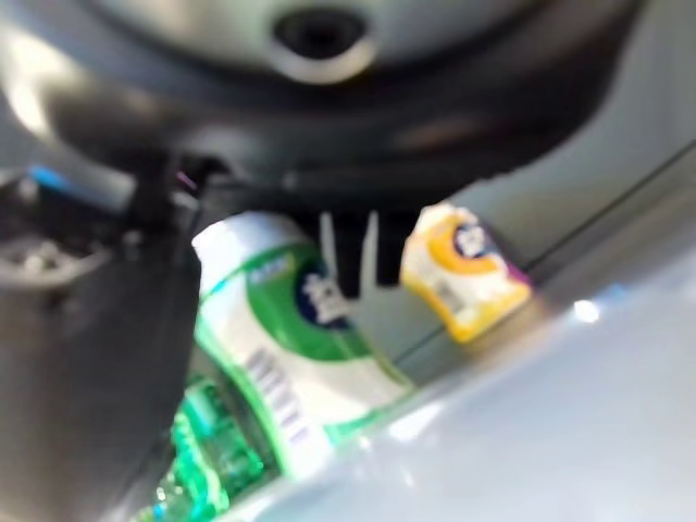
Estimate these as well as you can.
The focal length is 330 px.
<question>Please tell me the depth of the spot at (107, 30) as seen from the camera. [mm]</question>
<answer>About 45 mm</answer>
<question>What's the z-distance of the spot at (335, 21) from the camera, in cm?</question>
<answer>About 4.4 cm</answer>
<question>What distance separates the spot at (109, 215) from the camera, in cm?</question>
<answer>About 6.0 cm</answer>
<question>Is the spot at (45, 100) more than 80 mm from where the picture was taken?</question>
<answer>No</answer>
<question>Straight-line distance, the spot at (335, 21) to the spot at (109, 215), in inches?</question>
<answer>About 2.0 in</answer>
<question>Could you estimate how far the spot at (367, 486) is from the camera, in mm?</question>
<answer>About 78 mm</answer>
